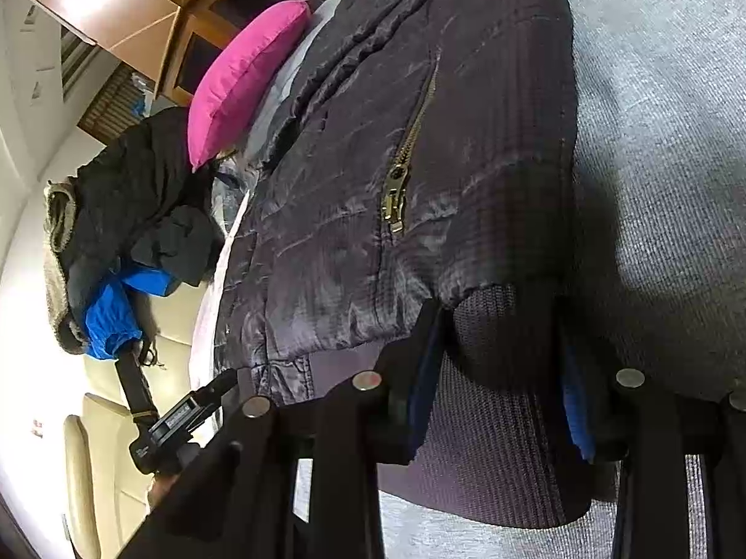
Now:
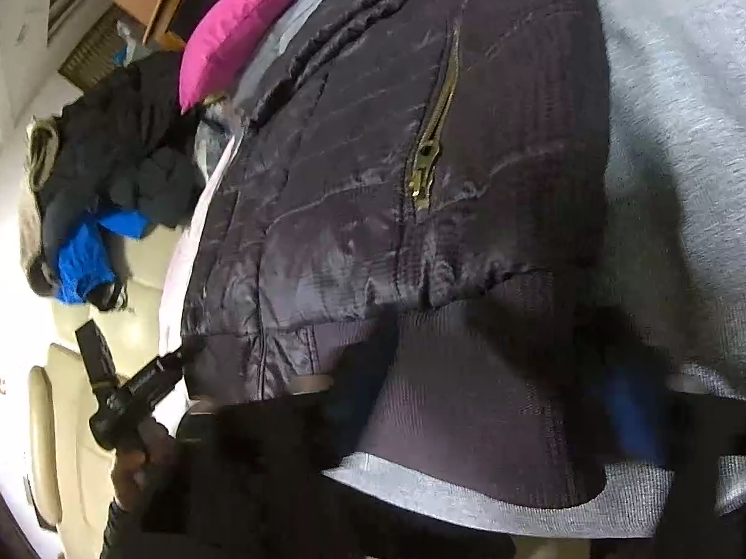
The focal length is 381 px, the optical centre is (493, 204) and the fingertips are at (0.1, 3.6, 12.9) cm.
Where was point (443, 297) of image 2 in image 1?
[417, 319]
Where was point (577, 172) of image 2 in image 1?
[536, 182]
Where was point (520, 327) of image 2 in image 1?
[486, 344]
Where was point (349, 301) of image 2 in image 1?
[337, 328]
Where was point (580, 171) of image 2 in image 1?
[539, 180]
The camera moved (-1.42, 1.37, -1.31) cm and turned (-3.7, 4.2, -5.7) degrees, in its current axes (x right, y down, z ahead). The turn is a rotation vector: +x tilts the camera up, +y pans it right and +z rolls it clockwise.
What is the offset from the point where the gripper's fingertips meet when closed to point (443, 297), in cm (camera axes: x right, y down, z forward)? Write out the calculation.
Match in image 1: (417, 319)
Lens distortion: too large to triangulate
Depth by eye ≈ 11.3 cm
Right of the camera = (x - centre x) * depth / focal length = (443 - 493) * 11.3 / 381 = -1.5 cm
Down from the camera = (y - centre y) * depth / focal length = (297 - 204) * 11.3 / 381 = 2.8 cm
Offset = (right, down, depth) - fingertips = (-1.5, 2.8, 11.3) - (0.1, 3.6, 12.9) = (-1.6, -0.8, -1.6) cm
Would the fingertips close on that exact spot? maybe
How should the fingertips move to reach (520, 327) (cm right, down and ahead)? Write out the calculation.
Match in image 1: (486, 344)
Lens distortion: too large to triangulate
Depth by eye ≈ 9.7 cm
Right of the camera = (x - centre x) * depth / focal length = (520 - 493) * 9.7 / 381 = 0.7 cm
Down from the camera = (y - centre y) * depth / focal length = (327 - 204) * 9.7 / 381 = 3.1 cm
Offset = (right, down, depth) - fingertips = (0.7, 3.1, 9.7) - (0.1, 3.6, 12.9) = (0.6, -0.5, -3.2) cm
Would the fingertips close on that exact spot? maybe
